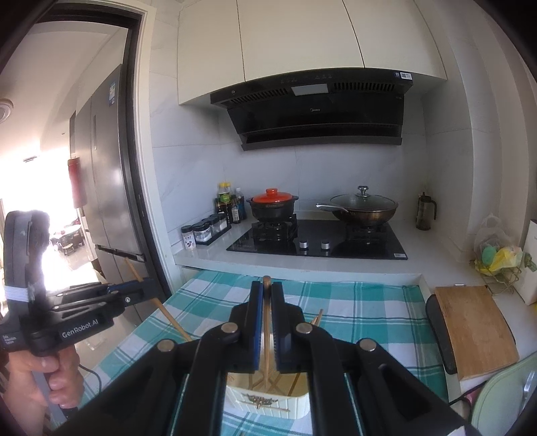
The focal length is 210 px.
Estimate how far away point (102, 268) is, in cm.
131.0
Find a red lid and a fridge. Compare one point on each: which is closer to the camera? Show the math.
Red lid: pixel (273, 196), depth: about 94.1 cm
Fridge: pixel (105, 170), depth: about 84.1 cm
Depths: 84.1 < 94.1
Closer: fridge
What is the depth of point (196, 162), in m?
1.03
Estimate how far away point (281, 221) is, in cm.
96.4
